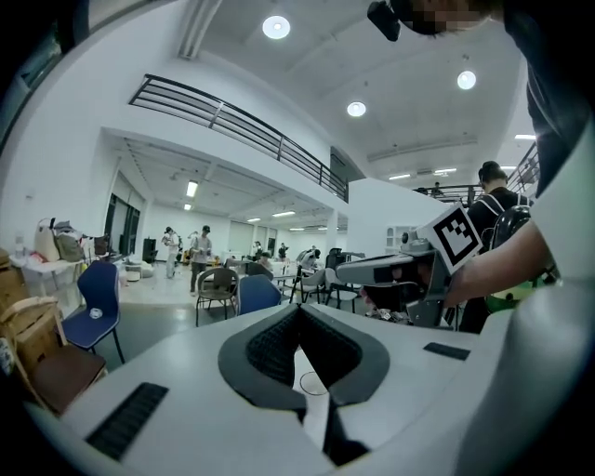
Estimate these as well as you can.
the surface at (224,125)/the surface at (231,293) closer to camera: surface at (231,293)
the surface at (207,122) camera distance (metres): 2.04
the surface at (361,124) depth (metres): 5.13
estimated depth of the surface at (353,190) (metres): 5.47
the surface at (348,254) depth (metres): 3.83
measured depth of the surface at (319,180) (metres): 4.51
